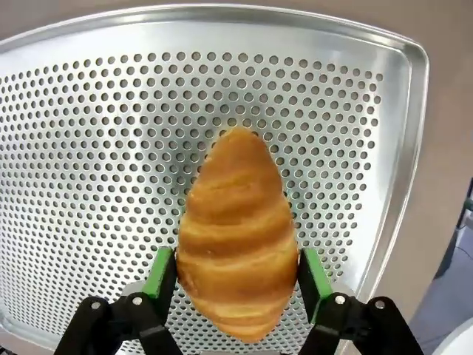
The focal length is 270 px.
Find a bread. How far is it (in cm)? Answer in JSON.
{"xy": [237, 257], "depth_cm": 12.2}
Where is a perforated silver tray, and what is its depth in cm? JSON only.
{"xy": [117, 100], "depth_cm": 13.8}
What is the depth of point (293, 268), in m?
0.130
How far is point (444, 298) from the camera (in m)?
1.435
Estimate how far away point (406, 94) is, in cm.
13.8
